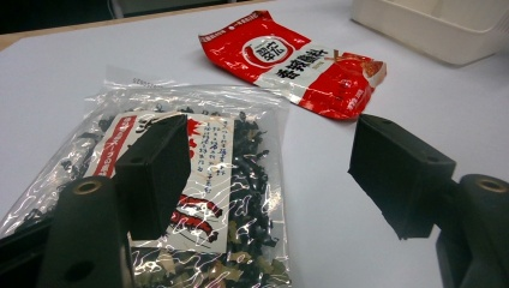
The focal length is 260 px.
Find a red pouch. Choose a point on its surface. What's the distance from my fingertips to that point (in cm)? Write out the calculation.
Where the fingertips would meet: pixel (265, 132), depth ≈ 10.8 cm
Red pouch: pixel (325, 79), depth ≈ 29.3 cm
Ahead = object depth − fingertip depth = 29.3 − 10.8 = 18.5 cm
Right of the fingertips ≈ 7.6 cm
Down from the fingertips ≈ -6.8 cm
Total distance = √(ahead² + right² + down²) = √(18.5² + 7.6² + (-6.8)²) = 21.1 cm
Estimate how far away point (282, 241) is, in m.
0.16
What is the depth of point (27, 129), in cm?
22.5
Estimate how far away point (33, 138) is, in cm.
21.8
